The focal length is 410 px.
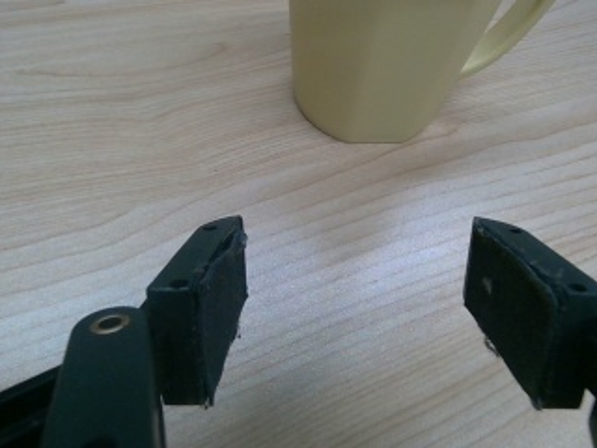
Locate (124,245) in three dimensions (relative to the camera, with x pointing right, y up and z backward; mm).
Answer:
(-63, -8, -150)

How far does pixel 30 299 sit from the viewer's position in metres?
0.137

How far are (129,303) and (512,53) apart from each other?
0.254 meters

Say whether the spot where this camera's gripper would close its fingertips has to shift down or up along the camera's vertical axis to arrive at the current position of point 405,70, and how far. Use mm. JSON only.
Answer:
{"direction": "up", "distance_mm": 65}

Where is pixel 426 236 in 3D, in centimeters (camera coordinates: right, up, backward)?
(5.2, -0.5, -16.3)

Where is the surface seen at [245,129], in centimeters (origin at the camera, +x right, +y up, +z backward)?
(-2.4, 4.3, -18.7)

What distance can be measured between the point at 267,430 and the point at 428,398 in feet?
0.171

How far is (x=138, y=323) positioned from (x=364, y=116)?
0.134 meters

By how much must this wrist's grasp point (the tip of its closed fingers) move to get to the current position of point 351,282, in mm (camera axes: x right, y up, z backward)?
(5, -14, -36)

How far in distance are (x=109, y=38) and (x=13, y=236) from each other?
121 millimetres

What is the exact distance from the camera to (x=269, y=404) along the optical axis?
0.410ft

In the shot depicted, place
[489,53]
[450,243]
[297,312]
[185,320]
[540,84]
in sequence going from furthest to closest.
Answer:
[540,84] > [489,53] > [450,243] > [297,312] > [185,320]

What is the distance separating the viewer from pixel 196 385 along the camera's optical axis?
0.074 m

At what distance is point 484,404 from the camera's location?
12.9cm

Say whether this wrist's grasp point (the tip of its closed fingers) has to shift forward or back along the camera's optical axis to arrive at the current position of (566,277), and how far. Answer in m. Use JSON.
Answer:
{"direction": "back", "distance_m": 0.043}

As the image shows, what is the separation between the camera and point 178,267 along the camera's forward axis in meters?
0.078

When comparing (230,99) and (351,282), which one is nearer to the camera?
(351,282)

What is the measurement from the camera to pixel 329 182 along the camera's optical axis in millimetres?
175

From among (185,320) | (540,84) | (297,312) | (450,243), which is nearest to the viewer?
(185,320)

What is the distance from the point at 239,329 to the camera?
0.137 metres

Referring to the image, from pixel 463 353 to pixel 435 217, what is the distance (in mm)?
57

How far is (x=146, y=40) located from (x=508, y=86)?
201mm

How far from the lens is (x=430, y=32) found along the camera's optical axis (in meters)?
0.136

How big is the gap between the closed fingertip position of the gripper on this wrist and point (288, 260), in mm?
44

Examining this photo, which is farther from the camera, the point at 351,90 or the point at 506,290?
the point at 351,90

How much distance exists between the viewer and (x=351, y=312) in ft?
0.469

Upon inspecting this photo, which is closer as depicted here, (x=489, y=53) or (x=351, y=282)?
(x=351, y=282)
